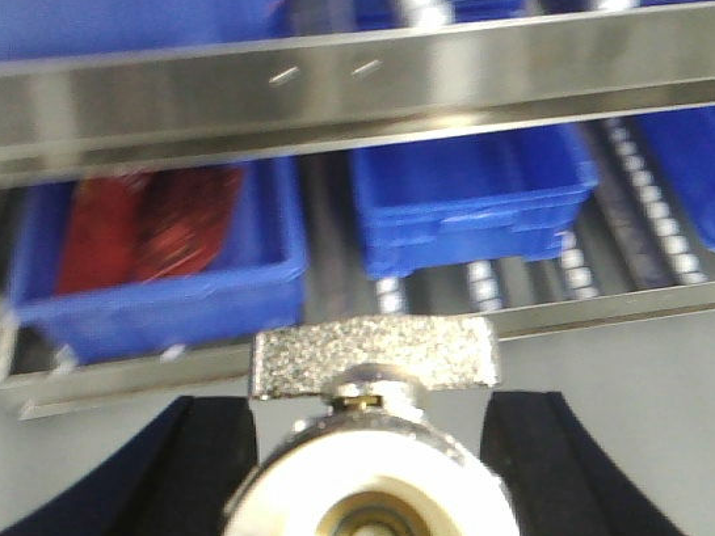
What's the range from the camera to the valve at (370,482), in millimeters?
It's roughly 103 mm from the lens.
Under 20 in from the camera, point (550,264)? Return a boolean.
False
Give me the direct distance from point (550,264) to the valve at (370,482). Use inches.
Estimated: 41.2 in.
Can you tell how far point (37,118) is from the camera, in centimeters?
That's 45.7 cm.
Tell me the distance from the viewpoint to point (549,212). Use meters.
It's about 0.905 m away.
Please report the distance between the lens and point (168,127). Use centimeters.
Depth: 47.6 cm.
